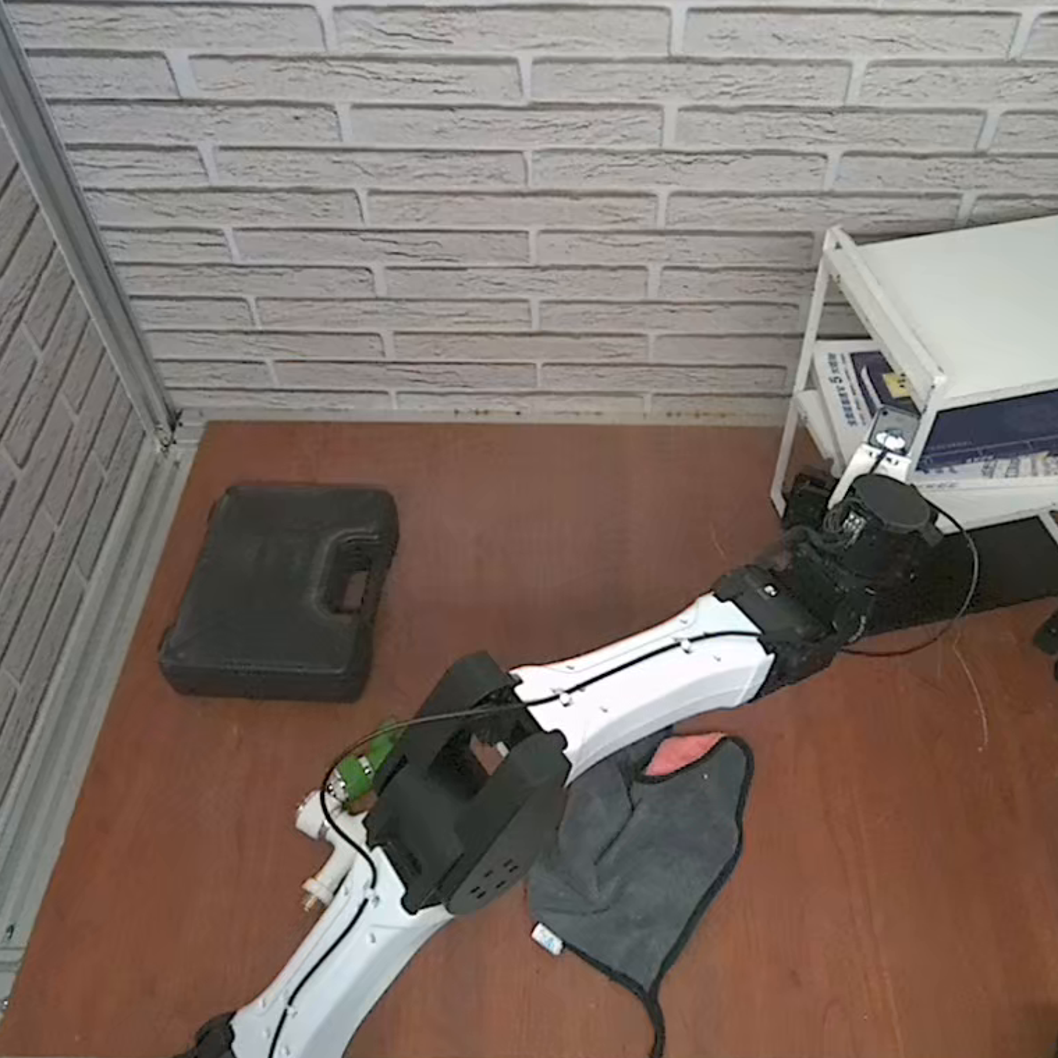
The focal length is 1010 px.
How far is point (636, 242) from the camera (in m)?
1.073
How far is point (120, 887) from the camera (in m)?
0.885
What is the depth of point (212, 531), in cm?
105.7
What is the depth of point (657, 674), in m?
0.613
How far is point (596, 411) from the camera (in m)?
1.257
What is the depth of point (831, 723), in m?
0.981
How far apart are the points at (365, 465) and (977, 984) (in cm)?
82.0
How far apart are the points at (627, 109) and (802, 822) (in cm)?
68.6
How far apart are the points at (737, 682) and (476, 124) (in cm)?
61.9
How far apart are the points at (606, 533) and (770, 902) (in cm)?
43.9
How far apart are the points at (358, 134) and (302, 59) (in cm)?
8.1
